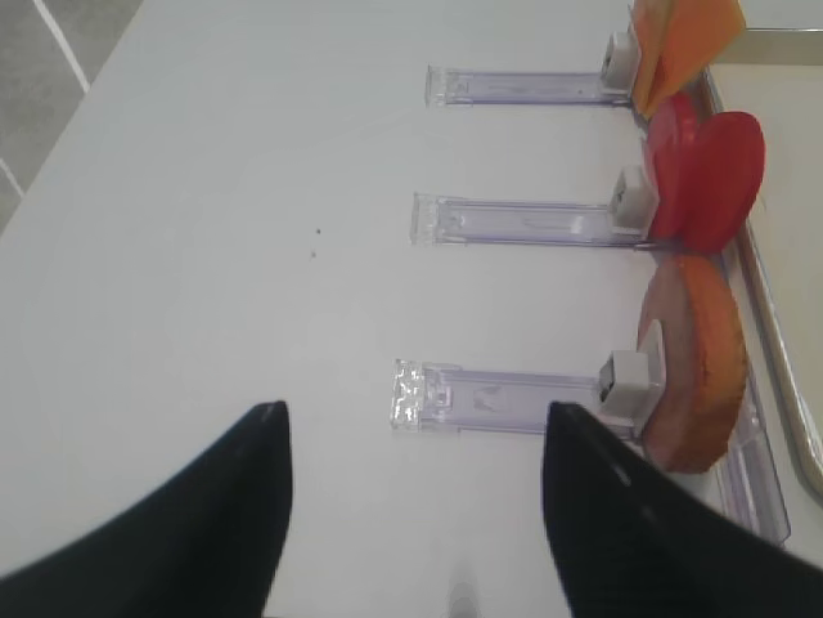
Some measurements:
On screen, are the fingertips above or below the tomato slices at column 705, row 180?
Below.

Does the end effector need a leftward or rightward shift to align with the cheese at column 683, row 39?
right

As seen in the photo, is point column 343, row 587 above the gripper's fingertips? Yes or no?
No.

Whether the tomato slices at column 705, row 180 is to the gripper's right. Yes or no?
Yes.

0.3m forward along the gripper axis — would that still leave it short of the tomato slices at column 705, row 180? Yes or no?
No.

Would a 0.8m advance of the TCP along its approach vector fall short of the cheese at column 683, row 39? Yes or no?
No.

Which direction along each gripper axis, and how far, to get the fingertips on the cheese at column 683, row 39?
0.185m right, 0.065m up, 0.353m forward.

